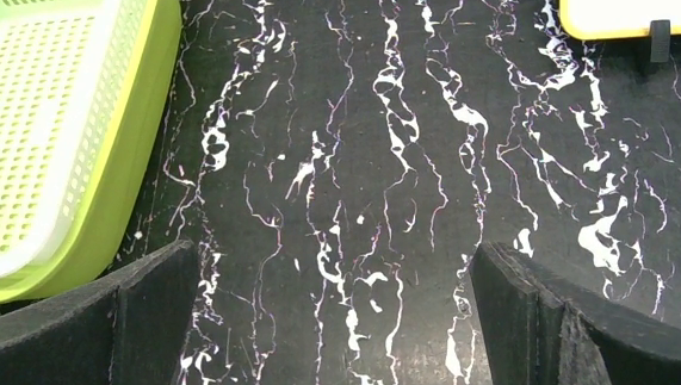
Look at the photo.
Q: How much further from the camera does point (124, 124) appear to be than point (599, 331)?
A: Around 31.7cm.
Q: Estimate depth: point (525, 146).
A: Around 39.5cm.
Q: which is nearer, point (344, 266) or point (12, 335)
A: Point (12, 335).
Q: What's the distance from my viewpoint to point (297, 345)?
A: Around 37.4cm.
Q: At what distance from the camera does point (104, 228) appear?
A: Around 39.2cm.
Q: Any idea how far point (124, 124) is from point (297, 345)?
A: Around 21.0cm.
